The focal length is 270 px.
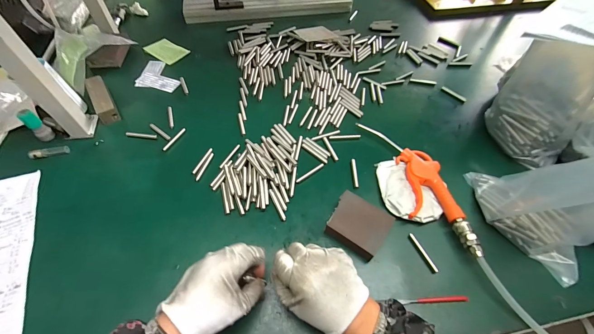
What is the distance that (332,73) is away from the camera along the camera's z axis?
2.073 ft

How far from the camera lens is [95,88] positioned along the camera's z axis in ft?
1.78

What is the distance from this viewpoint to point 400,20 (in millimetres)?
802

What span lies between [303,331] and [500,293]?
258 millimetres

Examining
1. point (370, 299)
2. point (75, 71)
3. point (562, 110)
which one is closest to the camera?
point (370, 299)

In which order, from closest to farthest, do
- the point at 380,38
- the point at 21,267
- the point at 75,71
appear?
the point at 21,267
the point at 75,71
the point at 380,38

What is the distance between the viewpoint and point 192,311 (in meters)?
0.26

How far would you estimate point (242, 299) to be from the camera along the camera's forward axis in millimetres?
285

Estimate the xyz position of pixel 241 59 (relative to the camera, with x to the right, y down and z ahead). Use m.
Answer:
(-0.135, -0.262, 0.655)

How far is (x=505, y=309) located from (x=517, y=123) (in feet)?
0.98

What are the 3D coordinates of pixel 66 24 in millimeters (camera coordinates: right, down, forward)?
(-606, -375, 708)

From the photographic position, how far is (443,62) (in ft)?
2.22

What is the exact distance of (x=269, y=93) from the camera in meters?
0.59

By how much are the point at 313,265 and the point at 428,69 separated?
589 millimetres

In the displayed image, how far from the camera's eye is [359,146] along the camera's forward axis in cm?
50.1

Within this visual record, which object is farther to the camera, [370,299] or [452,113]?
[452,113]

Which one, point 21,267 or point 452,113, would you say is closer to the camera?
point 21,267

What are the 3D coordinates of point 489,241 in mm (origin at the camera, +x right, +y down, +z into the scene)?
(296, 115, 414)

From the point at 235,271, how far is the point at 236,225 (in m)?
0.12

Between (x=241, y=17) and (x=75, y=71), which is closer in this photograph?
(x=75, y=71)

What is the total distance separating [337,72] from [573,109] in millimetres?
421

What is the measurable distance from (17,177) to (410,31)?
3.090 feet

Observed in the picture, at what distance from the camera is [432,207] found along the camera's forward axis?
1.350ft
